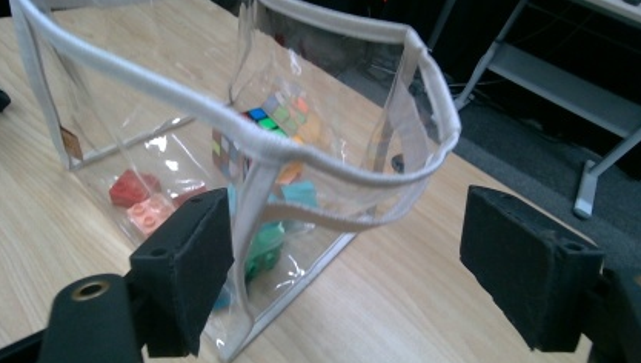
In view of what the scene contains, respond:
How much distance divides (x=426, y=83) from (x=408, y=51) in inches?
1.11

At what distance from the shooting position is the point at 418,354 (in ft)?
0.916

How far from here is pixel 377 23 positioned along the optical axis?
0.669 feet

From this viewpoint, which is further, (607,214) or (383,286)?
(607,214)

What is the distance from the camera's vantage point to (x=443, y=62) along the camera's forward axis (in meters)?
2.036

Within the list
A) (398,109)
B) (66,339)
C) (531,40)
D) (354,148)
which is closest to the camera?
(66,339)

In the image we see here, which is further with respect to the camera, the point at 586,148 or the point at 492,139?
the point at 586,148

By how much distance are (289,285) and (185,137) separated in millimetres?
214

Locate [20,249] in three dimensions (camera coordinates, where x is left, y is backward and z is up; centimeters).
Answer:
(23.9, -26.4, -5.5)

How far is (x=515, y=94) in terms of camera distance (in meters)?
1.937

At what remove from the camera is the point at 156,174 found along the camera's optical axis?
13.50 inches

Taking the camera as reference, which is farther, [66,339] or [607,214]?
[607,214]

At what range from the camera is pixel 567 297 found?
0.064 meters

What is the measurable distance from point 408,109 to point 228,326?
211 mm

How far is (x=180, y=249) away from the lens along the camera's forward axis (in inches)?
2.55

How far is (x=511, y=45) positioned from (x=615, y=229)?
996 millimetres

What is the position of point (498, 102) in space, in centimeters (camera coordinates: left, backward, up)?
(-106.7, -200.0, 47.4)

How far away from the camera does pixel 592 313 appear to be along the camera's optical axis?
62mm

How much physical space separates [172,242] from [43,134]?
1.266ft

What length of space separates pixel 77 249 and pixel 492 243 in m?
0.313

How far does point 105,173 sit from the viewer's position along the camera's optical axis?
0.330 metres

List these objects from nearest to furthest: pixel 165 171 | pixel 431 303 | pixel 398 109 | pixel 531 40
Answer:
1. pixel 398 109
2. pixel 431 303
3. pixel 165 171
4. pixel 531 40

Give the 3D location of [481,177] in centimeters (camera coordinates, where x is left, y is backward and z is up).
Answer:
(-22.4, -46.3, 0.5)
